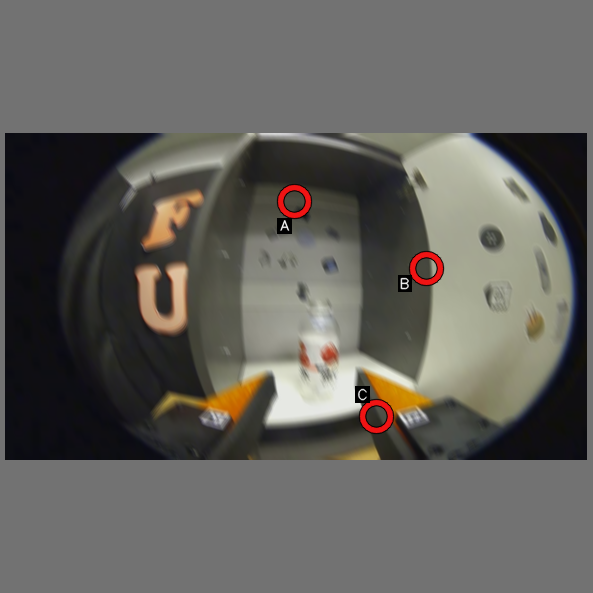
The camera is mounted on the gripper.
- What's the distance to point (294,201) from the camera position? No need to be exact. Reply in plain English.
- It's 38 cm away.
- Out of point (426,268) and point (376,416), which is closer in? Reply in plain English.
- That's point (376,416).
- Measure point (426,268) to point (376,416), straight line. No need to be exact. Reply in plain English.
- Straight line: 28 cm.
